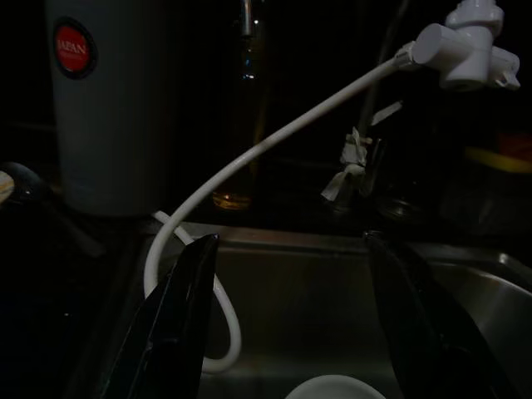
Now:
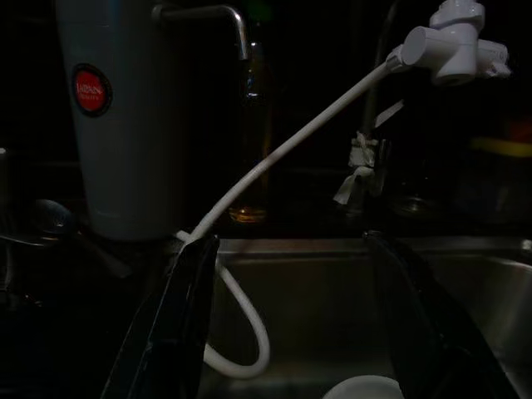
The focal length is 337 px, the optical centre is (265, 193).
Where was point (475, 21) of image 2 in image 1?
[492, 25]
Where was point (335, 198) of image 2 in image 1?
[323, 193]
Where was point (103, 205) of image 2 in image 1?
[78, 176]
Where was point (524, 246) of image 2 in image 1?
[501, 260]
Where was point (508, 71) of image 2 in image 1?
[517, 84]
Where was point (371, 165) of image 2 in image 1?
[363, 164]
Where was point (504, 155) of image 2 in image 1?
[495, 168]
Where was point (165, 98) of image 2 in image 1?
[155, 68]
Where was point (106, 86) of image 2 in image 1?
[91, 47]
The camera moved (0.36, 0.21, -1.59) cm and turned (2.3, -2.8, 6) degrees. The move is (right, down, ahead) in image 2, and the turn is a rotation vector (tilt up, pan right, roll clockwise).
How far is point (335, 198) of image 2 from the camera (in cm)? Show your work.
Same point in image 1: (323, 193)
Lens distortion: small
With the camera's turn undone = (323, 193) rotated by (-2.3, 2.8, -6) degrees = (341, 200)
Parallax in x = 341 - 335 = 6 px, too small to triangulate
Depth by eye ≈ 45.1 cm
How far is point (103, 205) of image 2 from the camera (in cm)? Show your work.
Same point in image 1: (78, 176)
Lens distortion: small
With the camera's turn undone = (78, 176) rotated by (-2.3, 2.8, -6) degrees = (99, 208)
Parallax in x = 99 - 103 = -4 px, too small to triangulate
Depth by eye ≈ 35.3 cm
